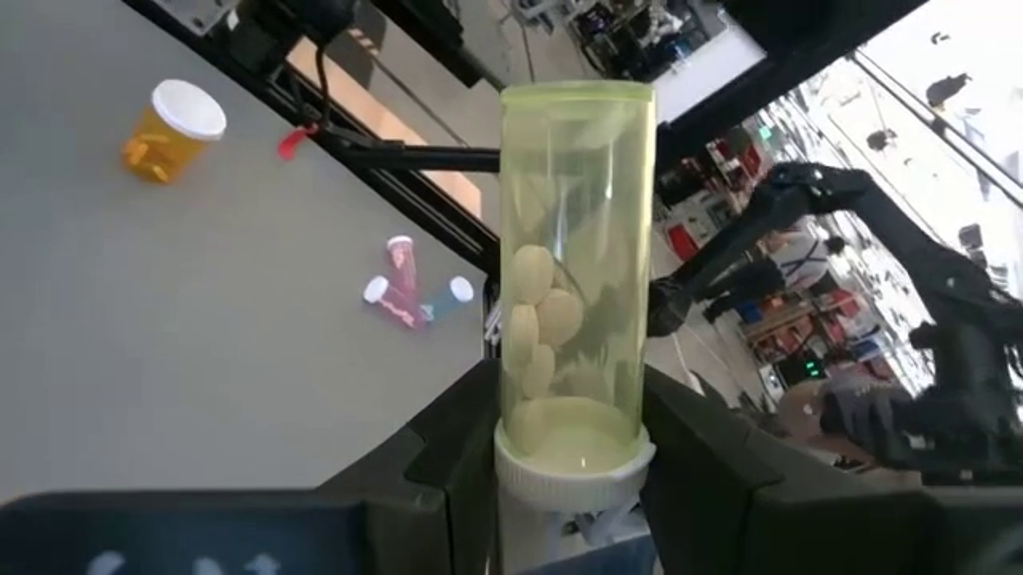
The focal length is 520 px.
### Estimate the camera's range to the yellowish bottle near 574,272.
Approx. 77 mm.

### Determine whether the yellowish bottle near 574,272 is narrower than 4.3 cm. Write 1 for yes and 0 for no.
1

